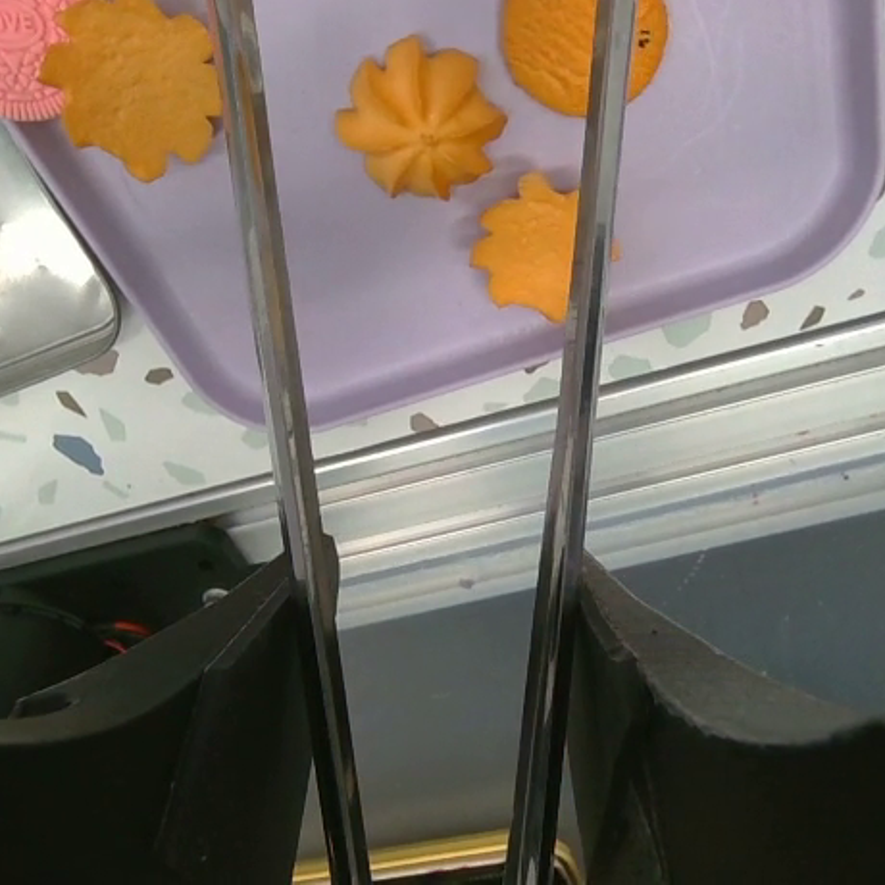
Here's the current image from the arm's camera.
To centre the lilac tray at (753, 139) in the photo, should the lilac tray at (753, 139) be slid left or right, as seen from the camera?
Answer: Left.
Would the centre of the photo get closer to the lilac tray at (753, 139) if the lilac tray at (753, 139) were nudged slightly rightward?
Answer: No.
